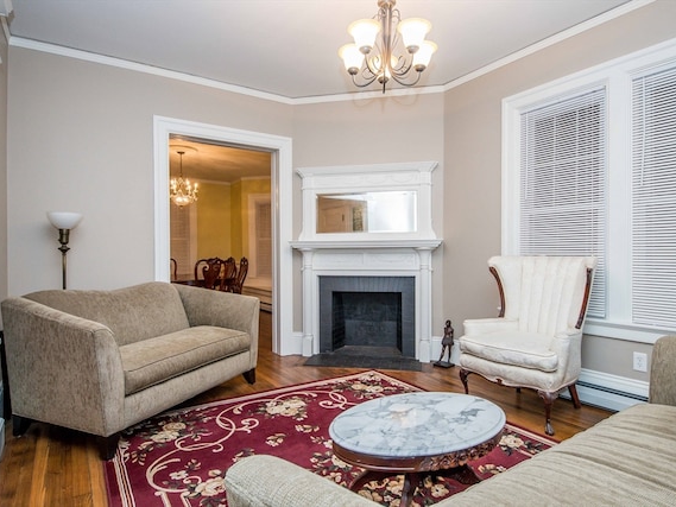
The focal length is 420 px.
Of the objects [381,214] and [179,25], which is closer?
[179,25]

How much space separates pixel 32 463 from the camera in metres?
2.09

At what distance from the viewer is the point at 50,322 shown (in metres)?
2.21

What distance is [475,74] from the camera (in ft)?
12.3

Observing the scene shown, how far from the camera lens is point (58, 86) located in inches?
126

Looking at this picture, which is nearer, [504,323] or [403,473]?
[403,473]

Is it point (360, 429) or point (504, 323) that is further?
point (504, 323)

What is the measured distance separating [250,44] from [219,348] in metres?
2.33

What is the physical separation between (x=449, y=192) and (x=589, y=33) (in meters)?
1.60

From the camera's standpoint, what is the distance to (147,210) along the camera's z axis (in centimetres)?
356

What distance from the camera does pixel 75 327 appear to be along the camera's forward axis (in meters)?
2.15

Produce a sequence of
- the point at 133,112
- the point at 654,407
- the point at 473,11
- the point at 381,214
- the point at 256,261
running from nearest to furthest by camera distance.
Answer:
the point at 654,407, the point at 473,11, the point at 133,112, the point at 381,214, the point at 256,261

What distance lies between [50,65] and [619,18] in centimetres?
411

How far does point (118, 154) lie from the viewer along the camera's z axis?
344cm

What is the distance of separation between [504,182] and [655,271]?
4.18ft

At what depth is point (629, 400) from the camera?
275 centimetres

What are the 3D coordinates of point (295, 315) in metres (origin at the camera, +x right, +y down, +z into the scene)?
(-0.46, 0.66, 4.41)

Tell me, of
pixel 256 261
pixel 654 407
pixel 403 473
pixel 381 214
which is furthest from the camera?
pixel 256 261

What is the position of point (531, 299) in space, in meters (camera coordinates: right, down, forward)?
(1.41, 0.34, 3.05)

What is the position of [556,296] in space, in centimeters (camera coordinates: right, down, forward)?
(154, 30, 294)

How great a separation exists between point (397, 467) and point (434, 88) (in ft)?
12.0

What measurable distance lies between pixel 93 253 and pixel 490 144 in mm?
3448

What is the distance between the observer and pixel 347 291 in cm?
431
